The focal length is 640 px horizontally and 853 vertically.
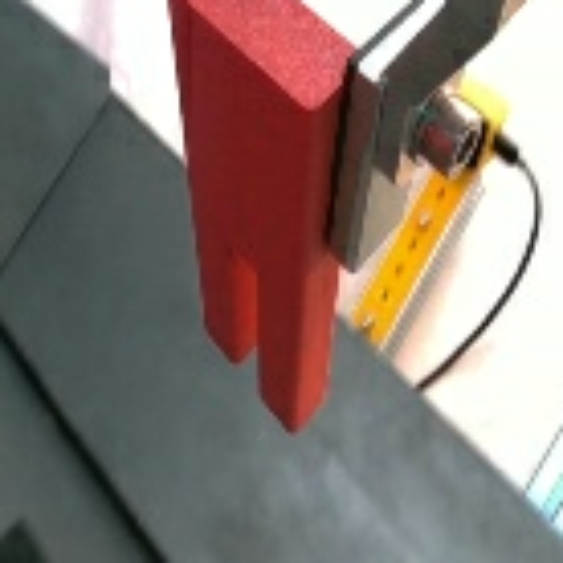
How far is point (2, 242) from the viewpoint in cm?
48.9

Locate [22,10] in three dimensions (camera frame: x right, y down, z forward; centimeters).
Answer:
(-22.2, -17.4, 53.2)

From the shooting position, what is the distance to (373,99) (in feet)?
0.351

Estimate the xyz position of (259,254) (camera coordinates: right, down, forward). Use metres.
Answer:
(-0.005, -0.005, 0.145)

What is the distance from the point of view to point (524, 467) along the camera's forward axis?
0.520 meters

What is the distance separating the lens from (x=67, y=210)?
530 mm

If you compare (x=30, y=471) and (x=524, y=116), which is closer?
(x=30, y=471)

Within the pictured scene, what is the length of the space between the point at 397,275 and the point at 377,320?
33 mm

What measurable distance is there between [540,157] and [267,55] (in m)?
0.491

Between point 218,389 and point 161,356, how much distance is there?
0.046m

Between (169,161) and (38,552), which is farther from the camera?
(169,161)

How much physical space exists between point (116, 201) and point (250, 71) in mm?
447

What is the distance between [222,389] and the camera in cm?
45.1

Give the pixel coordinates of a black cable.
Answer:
[532,226]

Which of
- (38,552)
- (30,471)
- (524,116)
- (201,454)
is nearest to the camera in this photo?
(38,552)

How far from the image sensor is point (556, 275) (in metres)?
0.533

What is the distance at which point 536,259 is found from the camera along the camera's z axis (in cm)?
54.2

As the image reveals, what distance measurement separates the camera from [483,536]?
0.414 meters
